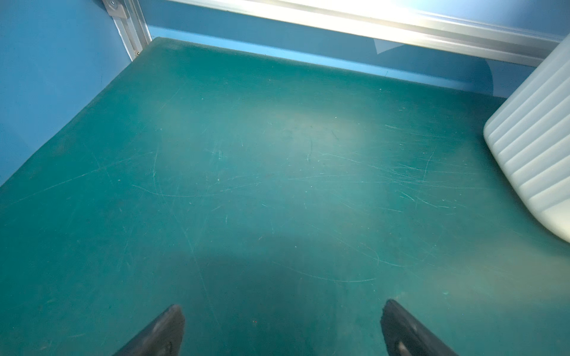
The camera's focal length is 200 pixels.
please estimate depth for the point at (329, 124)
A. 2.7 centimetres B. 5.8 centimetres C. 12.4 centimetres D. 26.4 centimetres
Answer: D
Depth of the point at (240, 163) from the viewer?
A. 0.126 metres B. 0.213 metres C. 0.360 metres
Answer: B
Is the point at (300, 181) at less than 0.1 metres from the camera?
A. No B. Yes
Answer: A
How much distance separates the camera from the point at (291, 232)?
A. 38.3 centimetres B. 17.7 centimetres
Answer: B
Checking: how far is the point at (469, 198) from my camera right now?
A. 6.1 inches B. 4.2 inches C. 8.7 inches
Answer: C
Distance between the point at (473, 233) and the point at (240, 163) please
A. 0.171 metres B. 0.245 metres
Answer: B
